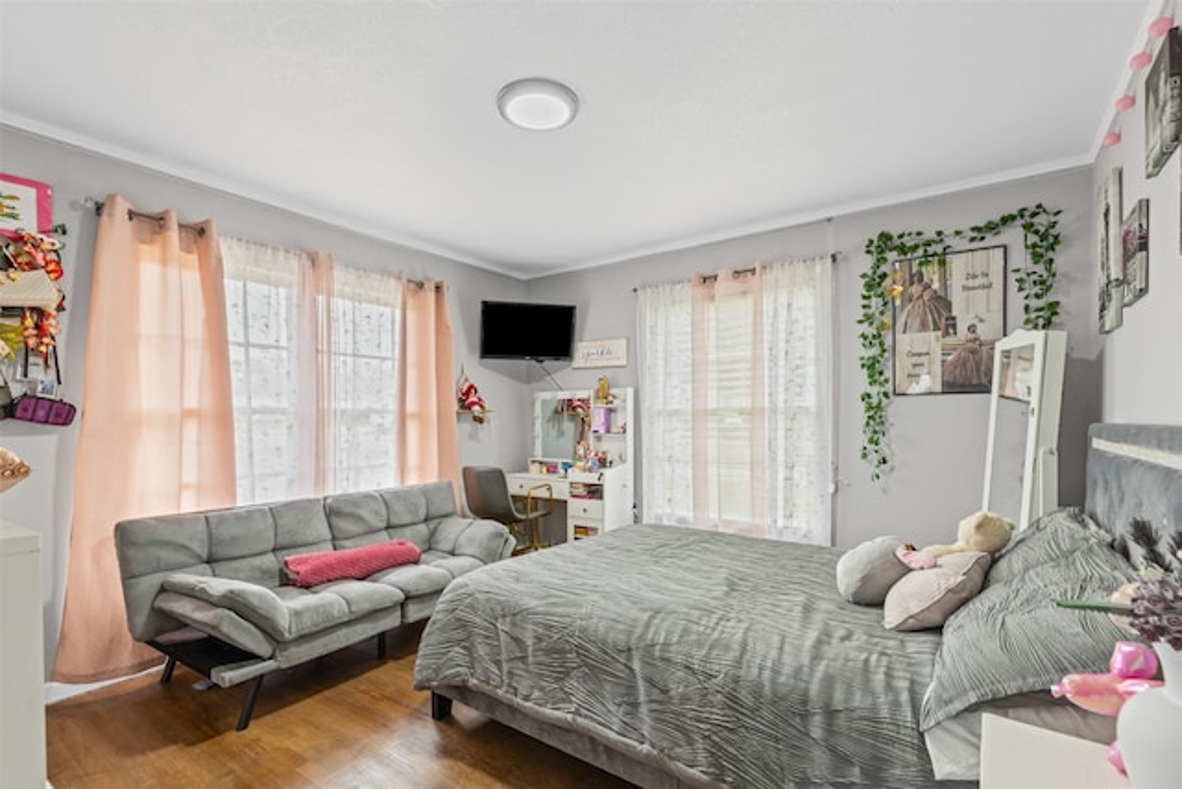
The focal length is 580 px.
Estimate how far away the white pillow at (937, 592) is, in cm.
179.7
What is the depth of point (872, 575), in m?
2.059
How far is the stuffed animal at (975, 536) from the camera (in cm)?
204.3
